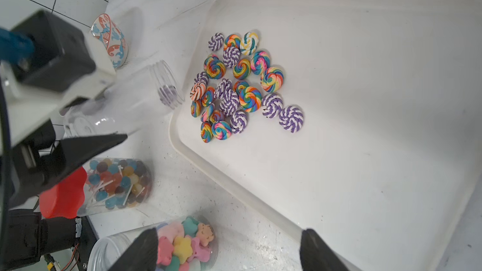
State the gripper-frame displacement from the fingertips to the white tray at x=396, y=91.
A. right: 13.9 cm, down: 2.5 cm, forward: 10.9 cm B. right: 13.9 cm, up: 2.5 cm, forward: 10.9 cm C. left: 13.9 cm, down: 2.5 cm, forward: 10.9 cm D. left: 13.9 cm, up: 2.5 cm, forward: 10.9 cm
B. right: 13.9 cm, up: 2.5 cm, forward: 10.9 cm
